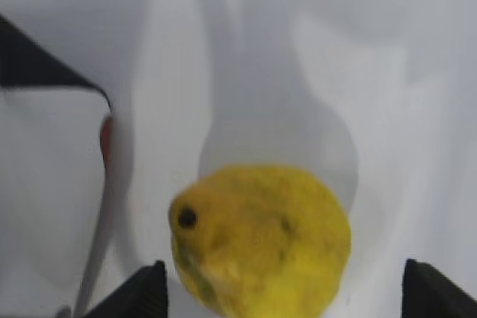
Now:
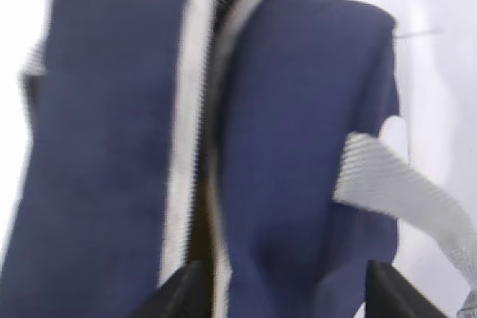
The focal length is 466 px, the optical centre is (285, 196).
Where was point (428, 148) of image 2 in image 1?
[416, 160]
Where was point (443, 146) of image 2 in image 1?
[438, 157]
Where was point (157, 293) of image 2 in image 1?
on the gripper
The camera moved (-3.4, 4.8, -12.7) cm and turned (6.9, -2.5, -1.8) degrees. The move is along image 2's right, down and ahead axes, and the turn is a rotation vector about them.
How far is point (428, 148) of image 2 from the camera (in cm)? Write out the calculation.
In image 1: (416, 160)
Lens distortion: small
Corrected for the turn = (416, 160) rotated by (-6.9, 2.5, 1.8) degrees = (438, 221)
Parallax in y = 221 − 148 = 73 px
Pixels from centre = 221 − 196 = 25 px
Depth = (focal length × move down − pixels from centre × move ahead) ÷ parallax = (466 × 4.8 − 25 × (-12.7)) ÷ 73 = (2236.8 − (-317.5)) ÷ 73 = 2554.3 ÷ 73 = 35.0 cm
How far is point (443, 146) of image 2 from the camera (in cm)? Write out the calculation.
In image 1: (438, 157)
Lens distortion: small
Corrected for the turn = (438, 157) rotated by (-6.9, 2.5, 1.8) degrees = (461, 218)
Parallax in y = 218 − 146 = 72 px
Pixels from centre = 218 − 196 = 22 px
Depth = (focal length × move down − pixels from centre × move ahead) ÷ parallax = (466 × 4.8 − 22 × (-12.7)) ÷ 72 = (2236.8 − (-279.4)) ÷ 72 = 2516.2 ÷ 72 = 34.9 cm
